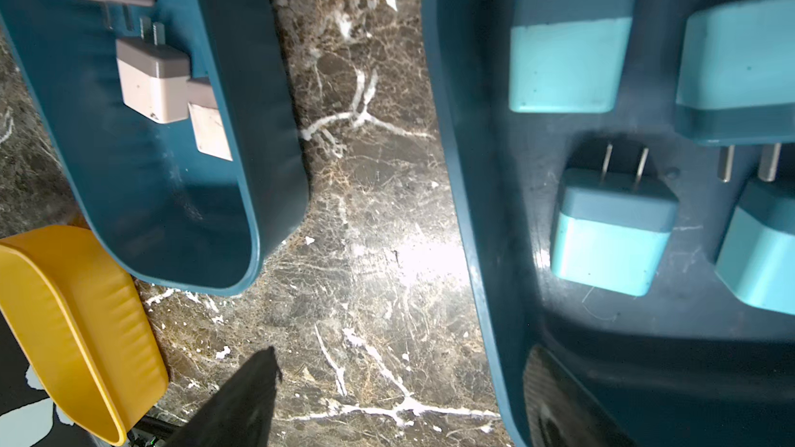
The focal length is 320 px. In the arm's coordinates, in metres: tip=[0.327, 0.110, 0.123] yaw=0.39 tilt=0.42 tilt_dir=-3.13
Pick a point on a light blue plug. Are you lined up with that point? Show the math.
Light blue plug: pixel (573, 17)
Spot straight below the gripper: (467, 214)
Offset right in the image ≈ 0.039 m
Offset up in the image ≈ 0.094 m
Image right, in the arm's axes = (cos(yaw), sin(yaw)) = (cos(0.39), sin(0.39)) = (0.925, 0.380)
Image up, in the arm's axes = (-sin(yaw), cos(yaw)) = (-0.380, 0.925)
Move = offset right × image right + offset up × image up = 0.039 × (0.925, 0.380) + 0.094 × (-0.380, 0.925) = (0.000, 0.102) m
New position = tip + move = (0.327, 0.110) + (0.000, 0.102) = (0.327, 0.212) m
Length of the move = √(0.000² + 0.102²) = 0.102 m
Lined up (within 0.02 m)? 0.102 ≥ 0.02, so no
